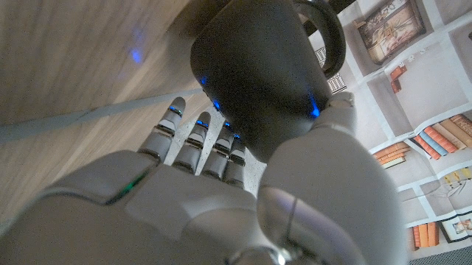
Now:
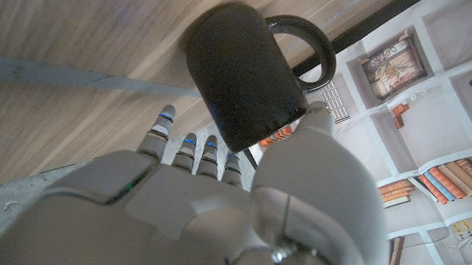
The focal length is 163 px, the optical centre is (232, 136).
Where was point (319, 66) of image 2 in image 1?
[313, 35]
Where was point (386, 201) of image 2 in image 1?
[383, 164]
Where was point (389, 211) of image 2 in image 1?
[385, 173]
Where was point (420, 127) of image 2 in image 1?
[416, 89]
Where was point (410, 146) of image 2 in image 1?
[406, 109]
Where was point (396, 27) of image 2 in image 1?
out of view
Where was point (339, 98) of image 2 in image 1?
hidden
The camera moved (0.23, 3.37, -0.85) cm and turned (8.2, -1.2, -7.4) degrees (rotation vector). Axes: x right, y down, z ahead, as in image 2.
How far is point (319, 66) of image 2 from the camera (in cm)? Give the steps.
In image 1: (313, 35)
Lens distortion: small, but non-square pixels can throw off triangulation
Depth ≈ 50.4 cm
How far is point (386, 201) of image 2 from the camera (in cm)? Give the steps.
In image 1: (383, 164)
Lens distortion: small, but non-square pixels can throw off triangulation
Depth ≈ 50.3 cm
